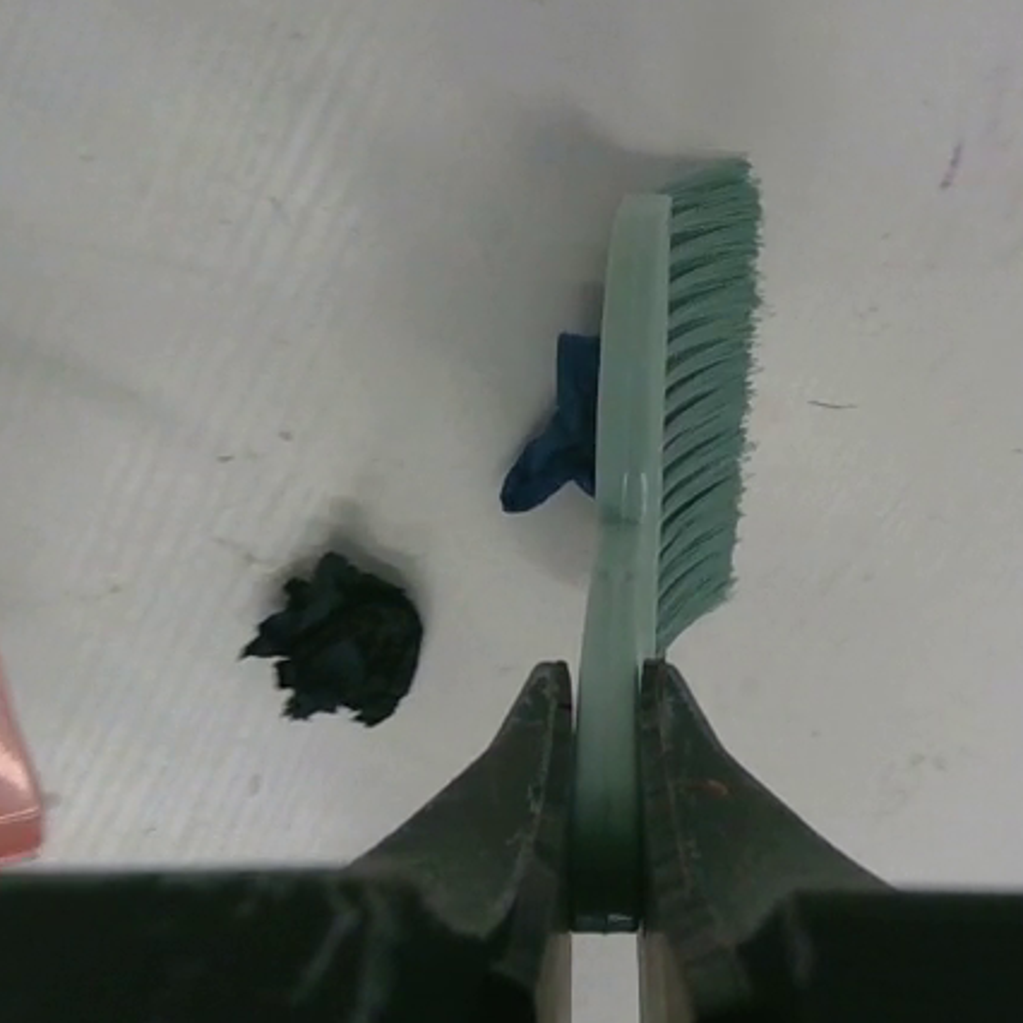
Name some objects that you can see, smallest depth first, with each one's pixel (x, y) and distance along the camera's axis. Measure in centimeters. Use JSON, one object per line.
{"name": "black crumpled scrap", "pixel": [344, 635], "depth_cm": 27.4}
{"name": "dark blue crumpled scrap", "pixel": [563, 452], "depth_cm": 27.5}

